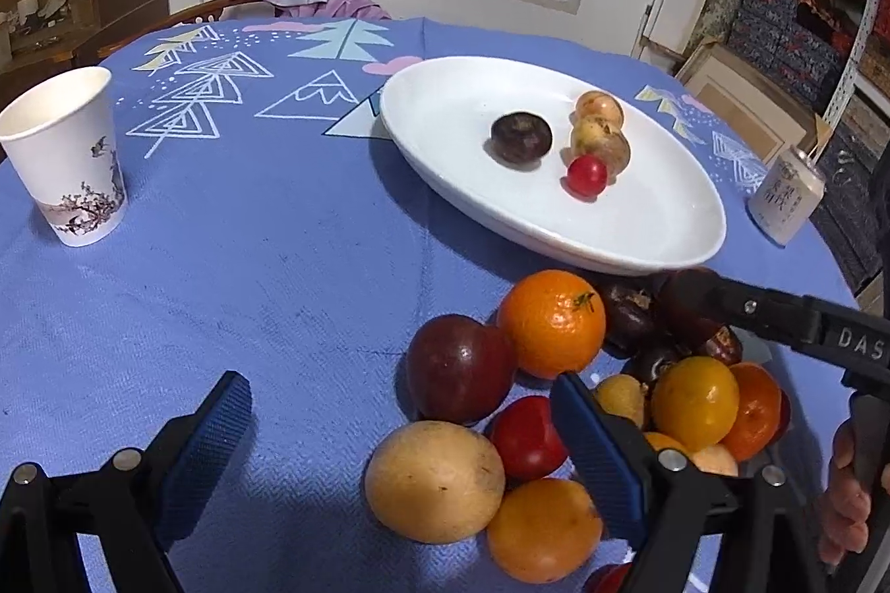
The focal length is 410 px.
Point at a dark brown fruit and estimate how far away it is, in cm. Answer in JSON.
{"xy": [458, 358], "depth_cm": 12.7}
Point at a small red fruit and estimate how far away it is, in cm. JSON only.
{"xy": [587, 174], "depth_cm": 23.1}
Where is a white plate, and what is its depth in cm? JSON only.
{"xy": [660, 219], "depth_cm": 24.3}
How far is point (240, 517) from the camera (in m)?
0.113
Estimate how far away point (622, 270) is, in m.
0.172
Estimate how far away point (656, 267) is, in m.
0.164
